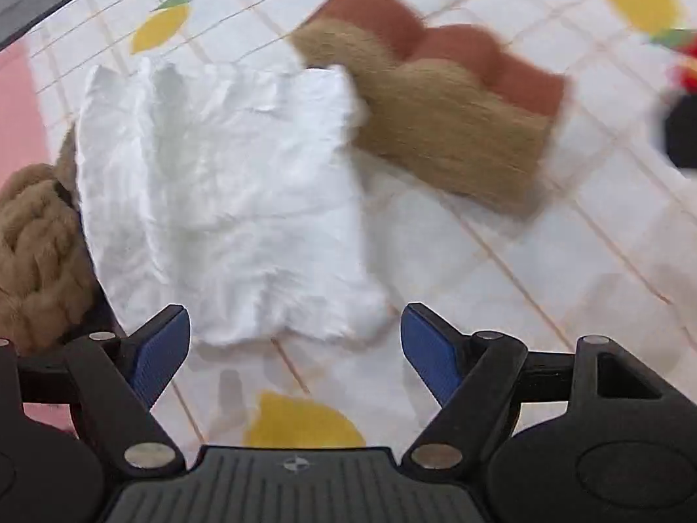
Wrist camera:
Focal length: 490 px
For someone facing the lens head-on, which arm, left or right, could reach the white fluffy cloth at [221, 195] without crossing their body?
Right.

Suppose you stand behind the camera facing the same way. Which shoulder, right or left, is the brown toast-shaped plush closer to?
Right.

